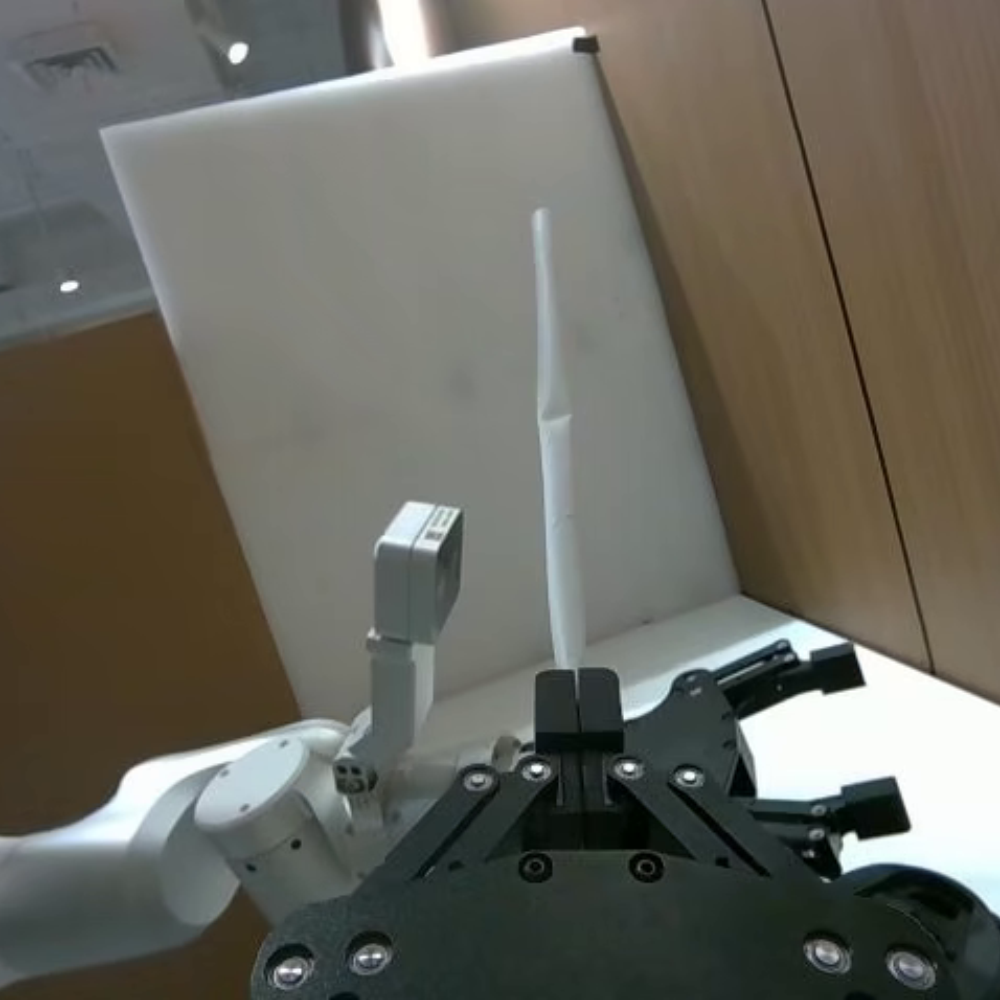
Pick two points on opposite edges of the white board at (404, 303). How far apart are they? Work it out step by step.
Real size ≈ 67.6 cm
Opposite edges: (344, 81), (505, 672)
Size in the image = √((505 − 344)² + (672 − 81)²) = 613 px
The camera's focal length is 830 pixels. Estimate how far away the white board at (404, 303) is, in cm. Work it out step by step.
Distance from the camera = focal length × real size / size in the image = 830 × 67.6 / 613 = 91.5 cm
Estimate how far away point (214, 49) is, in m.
2.884
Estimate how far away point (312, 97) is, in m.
0.857
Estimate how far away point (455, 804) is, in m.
0.143
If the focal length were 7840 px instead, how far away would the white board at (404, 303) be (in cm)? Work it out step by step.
Distance from the camera = focal length × real size / size in the image = 7840 × 67.6 / 613 = 864.6 cm
